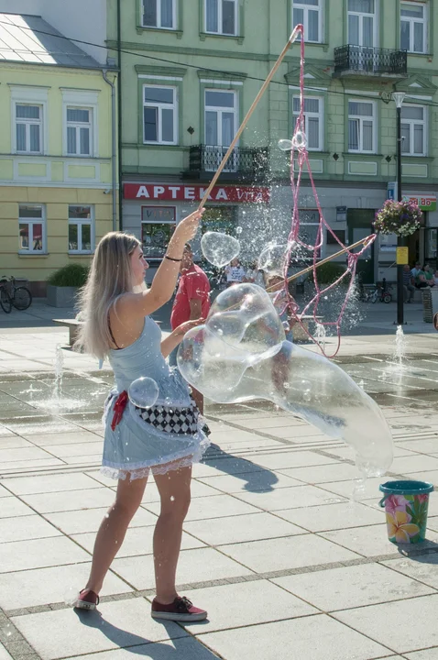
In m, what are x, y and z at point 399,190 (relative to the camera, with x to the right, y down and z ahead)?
(4.35, -3.36, 22.23)

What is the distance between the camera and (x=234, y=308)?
15.3ft

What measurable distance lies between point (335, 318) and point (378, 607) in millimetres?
18484

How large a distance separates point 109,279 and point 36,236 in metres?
24.9

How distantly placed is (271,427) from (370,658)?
5.20 m

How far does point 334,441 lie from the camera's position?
8.09m

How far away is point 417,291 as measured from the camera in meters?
30.3

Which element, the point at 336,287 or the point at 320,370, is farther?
the point at 336,287

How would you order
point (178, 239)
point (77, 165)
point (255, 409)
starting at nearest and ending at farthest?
point (178, 239) → point (255, 409) → point (77, 165)

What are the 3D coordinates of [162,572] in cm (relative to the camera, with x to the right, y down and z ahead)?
(-25, 108, 411)

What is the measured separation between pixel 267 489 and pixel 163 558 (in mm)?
2316

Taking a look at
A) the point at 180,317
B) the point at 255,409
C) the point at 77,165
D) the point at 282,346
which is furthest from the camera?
the point at 77,165

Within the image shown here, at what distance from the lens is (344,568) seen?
4.78m

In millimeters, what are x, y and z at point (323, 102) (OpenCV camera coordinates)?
(3544, -7691, 31219)

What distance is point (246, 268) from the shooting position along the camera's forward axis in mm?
26875

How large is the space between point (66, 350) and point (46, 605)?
1163cm

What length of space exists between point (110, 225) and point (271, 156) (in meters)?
5.80

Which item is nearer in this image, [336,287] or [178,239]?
[178,239]

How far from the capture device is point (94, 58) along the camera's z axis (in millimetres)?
29031

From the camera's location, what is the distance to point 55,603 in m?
4.30

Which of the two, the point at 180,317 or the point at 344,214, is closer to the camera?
the point at 180,317

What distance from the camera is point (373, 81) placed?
31812mm

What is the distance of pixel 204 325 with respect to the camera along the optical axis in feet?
15.1
